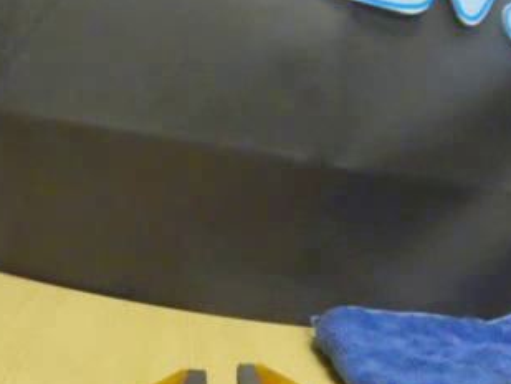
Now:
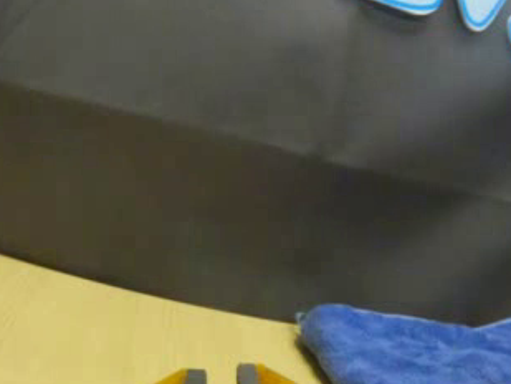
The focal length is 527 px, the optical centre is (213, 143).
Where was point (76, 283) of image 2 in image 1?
[94, 300]
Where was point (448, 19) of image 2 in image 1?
[442, 15]
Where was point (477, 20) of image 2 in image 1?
[470, 14]
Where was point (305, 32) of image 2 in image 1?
[298, 39]
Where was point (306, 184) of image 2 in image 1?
[312, 190]
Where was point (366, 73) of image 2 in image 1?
[362, 76]
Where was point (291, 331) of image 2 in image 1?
[307, 335]
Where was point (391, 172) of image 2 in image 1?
[395, 173]
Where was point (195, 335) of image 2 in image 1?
[208, 342]
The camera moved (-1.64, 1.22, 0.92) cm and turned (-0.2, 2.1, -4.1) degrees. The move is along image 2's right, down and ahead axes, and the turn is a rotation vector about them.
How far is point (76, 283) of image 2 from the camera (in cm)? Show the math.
Same point in image 1: (94, 300)
Lens distortion: too large to triangulate
Estimated depth: about 48.3 cm
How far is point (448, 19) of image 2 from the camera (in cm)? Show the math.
Same point in image 1: (442, 15)
Lens distortion: too large to triangulate
Estimated depth: about 53.3 cm
